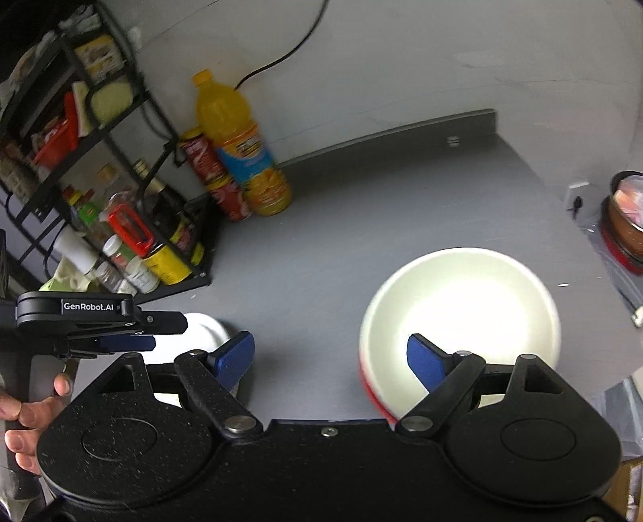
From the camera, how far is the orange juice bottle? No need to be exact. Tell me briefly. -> The orange juice bottle lies at roughly 41 centimeters from the camera.
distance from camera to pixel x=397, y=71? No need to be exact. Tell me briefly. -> The distance from the camera to pixel x=397, y=71 is 41 centimeters.
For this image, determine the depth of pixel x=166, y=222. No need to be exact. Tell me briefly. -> Measured from the camera, pixel x=166, y=222 is 41 centimeters away.
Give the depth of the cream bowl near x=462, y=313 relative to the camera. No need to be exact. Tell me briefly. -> In camera coordinates, the cream bowl near x=462, y=313 has a depth of 24 centimeters.
